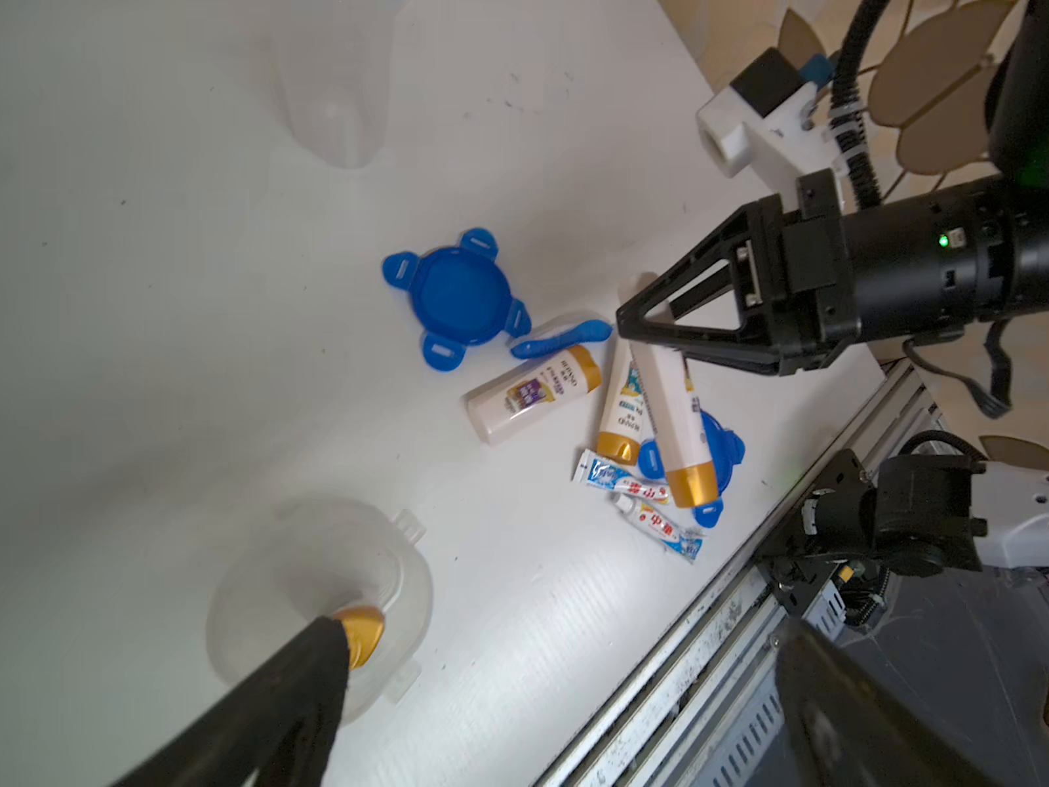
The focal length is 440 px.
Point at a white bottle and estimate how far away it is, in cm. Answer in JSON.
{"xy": [667, 408], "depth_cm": 25.1}
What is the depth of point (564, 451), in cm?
38.1
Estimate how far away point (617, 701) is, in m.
0.342
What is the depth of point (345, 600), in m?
0.293
